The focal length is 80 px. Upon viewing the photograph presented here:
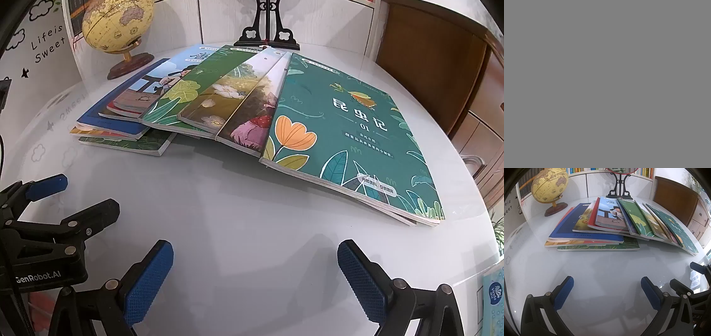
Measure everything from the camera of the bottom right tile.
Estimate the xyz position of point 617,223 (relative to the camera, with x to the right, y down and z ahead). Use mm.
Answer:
(21, -58, 144)

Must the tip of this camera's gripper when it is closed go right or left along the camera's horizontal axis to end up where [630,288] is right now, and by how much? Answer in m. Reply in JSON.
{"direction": "right", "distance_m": 0.037}

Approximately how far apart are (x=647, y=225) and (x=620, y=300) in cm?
14.9

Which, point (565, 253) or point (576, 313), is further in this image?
point (565, 253)

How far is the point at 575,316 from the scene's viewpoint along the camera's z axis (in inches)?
3.12

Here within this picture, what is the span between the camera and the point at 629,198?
373 millimetres

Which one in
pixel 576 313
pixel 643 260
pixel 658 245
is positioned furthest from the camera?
pixel 658 245

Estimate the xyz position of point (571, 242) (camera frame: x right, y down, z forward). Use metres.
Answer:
(-0.069, -0.022, 0.145)

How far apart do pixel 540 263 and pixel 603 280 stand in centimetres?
13.8

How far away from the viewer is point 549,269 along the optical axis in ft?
0.395

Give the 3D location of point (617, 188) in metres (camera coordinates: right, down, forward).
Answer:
(0.062, -0.387, 0.348)

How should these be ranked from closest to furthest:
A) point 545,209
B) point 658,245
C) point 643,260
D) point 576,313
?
1. point 576,313
2. point 643,260
3. point 658,245
4. point 545,209

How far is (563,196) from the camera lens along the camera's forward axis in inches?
13.51

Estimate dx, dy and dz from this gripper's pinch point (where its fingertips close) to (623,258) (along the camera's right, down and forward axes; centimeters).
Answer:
(3.0, -2.7, 0.7)

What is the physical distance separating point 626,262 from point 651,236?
0.066m

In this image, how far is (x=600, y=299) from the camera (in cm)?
9.7

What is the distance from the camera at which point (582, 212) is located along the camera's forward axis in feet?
0.698

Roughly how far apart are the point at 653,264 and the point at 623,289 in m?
0.076

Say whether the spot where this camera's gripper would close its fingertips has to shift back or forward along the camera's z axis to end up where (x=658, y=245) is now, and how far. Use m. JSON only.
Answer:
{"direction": "forward", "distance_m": 0.029}

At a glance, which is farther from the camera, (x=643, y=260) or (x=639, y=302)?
(x=643, y=260)

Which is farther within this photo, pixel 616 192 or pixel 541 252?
pixel 616 192

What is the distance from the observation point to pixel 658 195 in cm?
39.9

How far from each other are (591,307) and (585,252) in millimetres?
95

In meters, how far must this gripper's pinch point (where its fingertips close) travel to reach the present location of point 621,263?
0.032

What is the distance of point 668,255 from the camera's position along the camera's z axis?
0.142 meters

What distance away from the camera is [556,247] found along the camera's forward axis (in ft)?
0.500

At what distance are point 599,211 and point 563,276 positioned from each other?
15.4 cm
